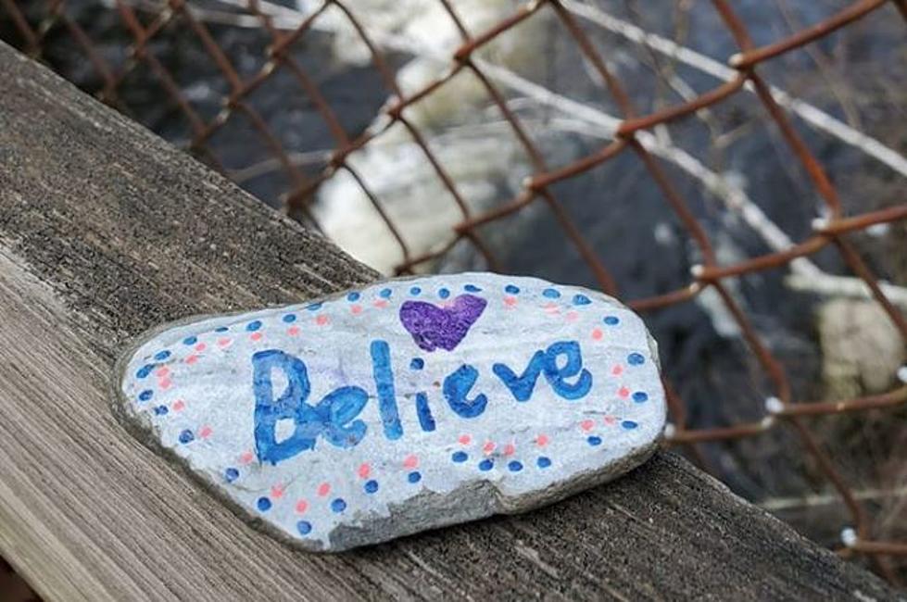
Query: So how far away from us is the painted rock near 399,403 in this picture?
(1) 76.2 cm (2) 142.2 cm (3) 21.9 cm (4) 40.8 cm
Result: (4) 40.8 cm
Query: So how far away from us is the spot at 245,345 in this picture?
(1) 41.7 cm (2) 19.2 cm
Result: (1) 41.7 cm
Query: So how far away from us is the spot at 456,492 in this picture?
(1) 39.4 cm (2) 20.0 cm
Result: (1) 39.4 cm
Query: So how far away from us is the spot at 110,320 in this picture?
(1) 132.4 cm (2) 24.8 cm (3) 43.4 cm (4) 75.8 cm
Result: (3) 43.4 cm
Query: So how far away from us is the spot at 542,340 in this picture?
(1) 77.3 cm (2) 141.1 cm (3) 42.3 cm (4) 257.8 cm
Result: (3) 42.3 cm
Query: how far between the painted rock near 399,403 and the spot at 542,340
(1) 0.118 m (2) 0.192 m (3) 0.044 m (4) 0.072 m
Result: (3) 0.044 m
